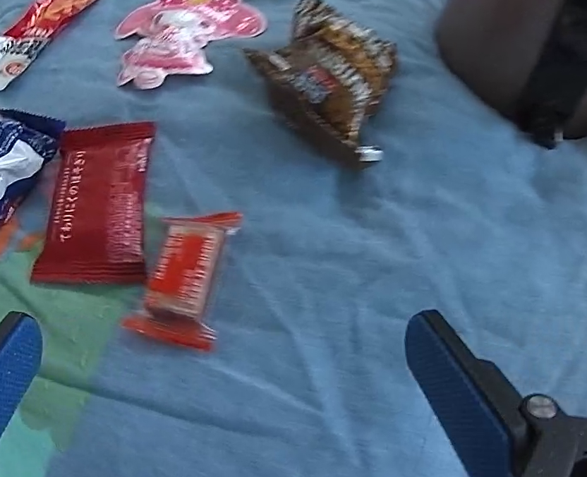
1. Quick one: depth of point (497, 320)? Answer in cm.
17.0 centimeters
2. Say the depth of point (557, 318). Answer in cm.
16.9 centimeters
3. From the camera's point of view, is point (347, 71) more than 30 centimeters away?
no
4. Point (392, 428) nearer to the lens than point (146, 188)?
yes
